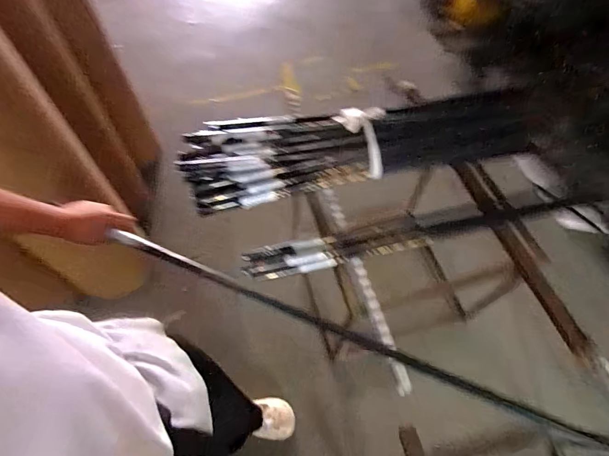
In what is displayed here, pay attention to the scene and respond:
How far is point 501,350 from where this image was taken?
123.0 cm

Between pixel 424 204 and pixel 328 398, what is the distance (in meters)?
0.779

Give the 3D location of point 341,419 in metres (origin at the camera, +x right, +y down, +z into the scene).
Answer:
(0.125, 0.648, 1.210)

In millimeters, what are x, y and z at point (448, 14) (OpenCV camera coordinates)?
(816, -1208, 2023)

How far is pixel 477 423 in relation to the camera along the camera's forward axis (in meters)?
1.121

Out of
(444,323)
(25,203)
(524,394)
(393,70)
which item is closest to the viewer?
(25,203)

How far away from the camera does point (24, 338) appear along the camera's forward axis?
231mm

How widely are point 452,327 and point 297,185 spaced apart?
861 millimetres

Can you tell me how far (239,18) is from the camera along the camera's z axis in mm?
2206

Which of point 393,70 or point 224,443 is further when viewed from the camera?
point 393,70

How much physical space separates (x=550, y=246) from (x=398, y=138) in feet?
3.556

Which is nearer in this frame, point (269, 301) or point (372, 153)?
point (269, 301)

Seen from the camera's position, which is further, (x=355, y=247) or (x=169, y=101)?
(x=169, y=101)

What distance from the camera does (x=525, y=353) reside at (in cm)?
118.5

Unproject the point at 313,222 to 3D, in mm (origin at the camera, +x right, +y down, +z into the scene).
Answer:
(37, -24, 1487)

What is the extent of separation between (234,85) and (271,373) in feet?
5.045

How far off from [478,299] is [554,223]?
2.365 feet

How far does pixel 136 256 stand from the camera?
4.398 feet

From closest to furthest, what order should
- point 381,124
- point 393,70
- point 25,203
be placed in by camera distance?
point 25,203
point 381,124
point 393,70

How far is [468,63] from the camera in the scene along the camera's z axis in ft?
6.401

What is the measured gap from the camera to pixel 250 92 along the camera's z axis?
202.1 cm

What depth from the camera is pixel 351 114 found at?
927mm

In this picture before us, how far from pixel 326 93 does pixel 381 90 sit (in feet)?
1.005
